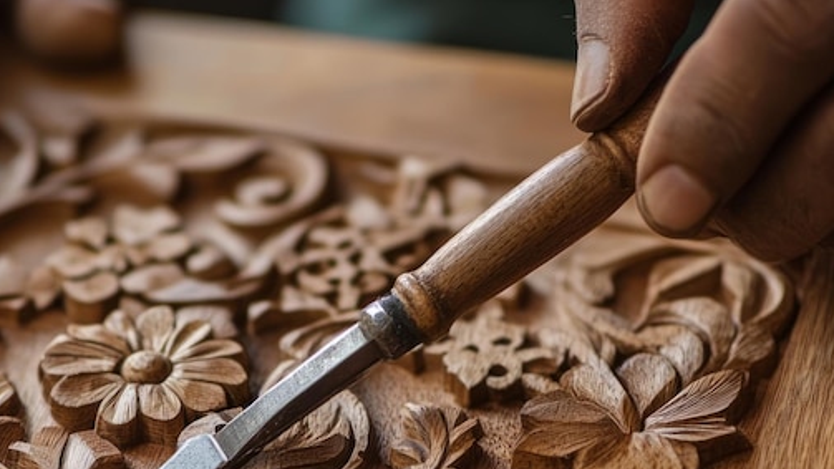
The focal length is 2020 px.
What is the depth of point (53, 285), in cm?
44.0
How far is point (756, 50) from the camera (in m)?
0.354
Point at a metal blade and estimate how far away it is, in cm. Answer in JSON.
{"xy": [267, 416], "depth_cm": 37.6}
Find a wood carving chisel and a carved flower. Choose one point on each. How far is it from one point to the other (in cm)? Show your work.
Wood carving chisel: pixel (433, 294), depth: about 37.4 cm
Carved flower: pixel (630, 428), depth: about 38.6 cm
Gap in the image plane: about 4.6 cm
Depth gap = 38.6 - 37.4 = 1.2 cm
Straight-line distance = sqrt(gap in the image plane^2 + depth gap^2) = sqrt(4.6^2 + 1.2^2) = 4.8 cm
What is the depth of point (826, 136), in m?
0.367
